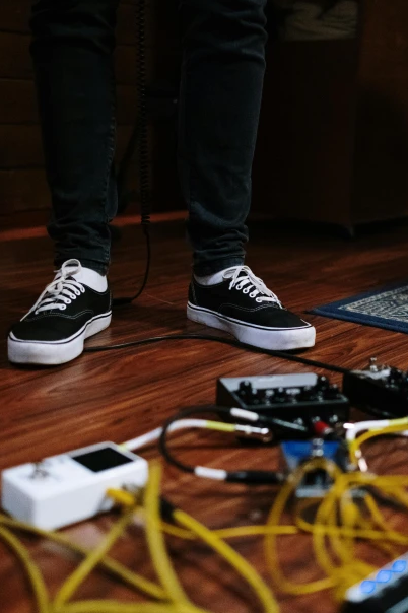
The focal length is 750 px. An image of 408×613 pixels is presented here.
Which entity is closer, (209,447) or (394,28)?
(209,447)

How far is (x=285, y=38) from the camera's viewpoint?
224cm

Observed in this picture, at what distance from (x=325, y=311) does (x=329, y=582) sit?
829 mm

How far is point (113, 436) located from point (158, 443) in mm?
55

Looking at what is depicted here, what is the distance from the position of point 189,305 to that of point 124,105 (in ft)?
4.47

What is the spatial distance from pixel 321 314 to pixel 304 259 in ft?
1.83

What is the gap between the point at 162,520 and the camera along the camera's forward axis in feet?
1.95

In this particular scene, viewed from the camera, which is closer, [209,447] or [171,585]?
[171,585]

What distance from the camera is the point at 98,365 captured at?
3.31ft

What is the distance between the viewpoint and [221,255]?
3.86 ft

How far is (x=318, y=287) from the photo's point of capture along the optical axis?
154cm

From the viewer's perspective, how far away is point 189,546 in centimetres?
58

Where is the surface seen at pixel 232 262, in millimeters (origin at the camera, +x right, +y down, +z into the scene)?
(46, -70, 1183)

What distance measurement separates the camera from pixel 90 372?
3.22ft

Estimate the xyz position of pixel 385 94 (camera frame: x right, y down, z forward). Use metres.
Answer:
(0.54, -0.63, 2.23)

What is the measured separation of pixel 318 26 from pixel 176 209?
0.82 m

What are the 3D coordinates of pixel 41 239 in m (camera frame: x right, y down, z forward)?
(-0.43, -0.18, 2.01)

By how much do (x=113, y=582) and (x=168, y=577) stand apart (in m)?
0.07

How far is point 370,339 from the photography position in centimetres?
118

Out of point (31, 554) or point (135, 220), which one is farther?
point (135, 220)

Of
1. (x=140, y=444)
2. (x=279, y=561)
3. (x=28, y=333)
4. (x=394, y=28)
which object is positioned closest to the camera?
(x=279, y=561)

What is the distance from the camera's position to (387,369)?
0.85 meters

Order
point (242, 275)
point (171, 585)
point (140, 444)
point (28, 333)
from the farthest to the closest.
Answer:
point (242, 275), point (28, 333), point (140, 444), point (171, 585)
